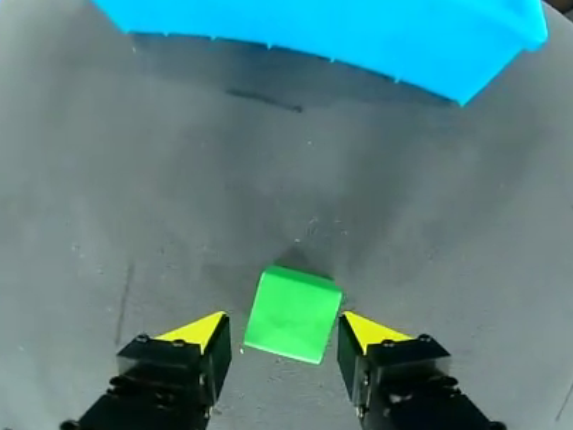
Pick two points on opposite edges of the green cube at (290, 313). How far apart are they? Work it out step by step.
True span ≈ 2.8 cm
Endpoints: (253, 303), (332, 325)
Apparent span = √((332 - 253)² + (325 - 303)²) = 82 px
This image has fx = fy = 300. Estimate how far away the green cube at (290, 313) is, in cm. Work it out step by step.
Depth = focal length × true span / apparent span = 300 × 2.8 / 82 = 10.2 cm
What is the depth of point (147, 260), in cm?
13.2
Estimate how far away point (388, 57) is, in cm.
12.0
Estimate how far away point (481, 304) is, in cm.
11.8
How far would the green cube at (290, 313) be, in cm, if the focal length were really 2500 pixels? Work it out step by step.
Depth = focal length × true span / apparent span = 2500 × 2.8 / 82 = 85.4 cm
